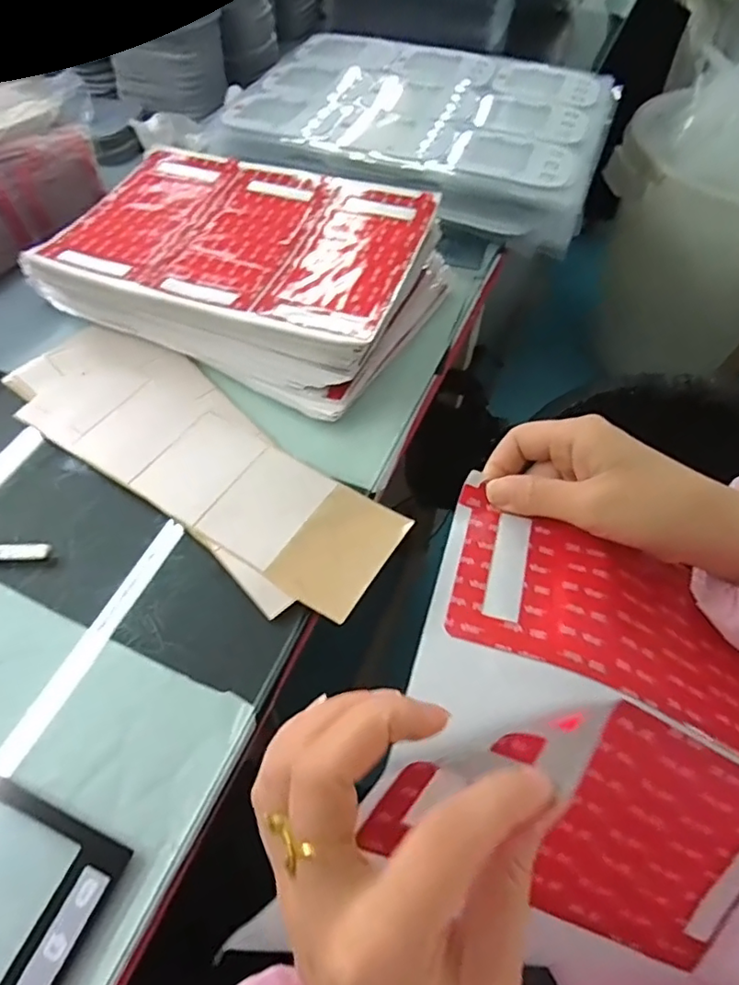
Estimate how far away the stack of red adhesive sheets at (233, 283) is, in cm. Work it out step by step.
Edge pixels: (20, 258), (445, 294)
Actual size: about 40.7 cm
Size in the image = sqrt((445 - 20)^2 + (294 - 258)^2) = 427 px
Focal length: about 570 px
Depth = focal length * actual size / size in the image = 570 * 40.7 / 427 = 54.3 cm
